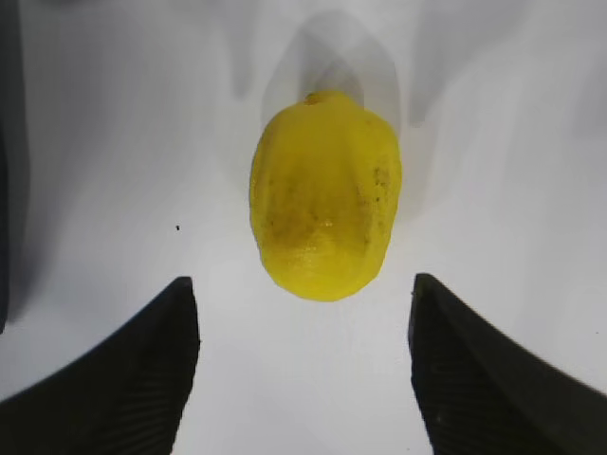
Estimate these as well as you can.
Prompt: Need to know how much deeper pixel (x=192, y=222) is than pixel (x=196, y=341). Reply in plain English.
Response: Depth difference is 7.7 centimetres.

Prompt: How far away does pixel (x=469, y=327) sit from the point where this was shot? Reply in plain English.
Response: Roughly 9.2 centimetres from the viewpoint.

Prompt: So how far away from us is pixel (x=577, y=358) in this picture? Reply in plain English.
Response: It's 18.5 centimetres away.

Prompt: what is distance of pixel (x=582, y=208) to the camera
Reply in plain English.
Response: It's about 16.3 centimetres away.

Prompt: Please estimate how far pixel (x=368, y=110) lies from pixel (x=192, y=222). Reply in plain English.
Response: It comes to 8.6 centimetres.

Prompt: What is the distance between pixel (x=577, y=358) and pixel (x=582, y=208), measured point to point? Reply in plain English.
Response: Approximately 6.4 centimetres.

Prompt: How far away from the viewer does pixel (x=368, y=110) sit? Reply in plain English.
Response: It's roughly 16.4 centimetres from the lens.

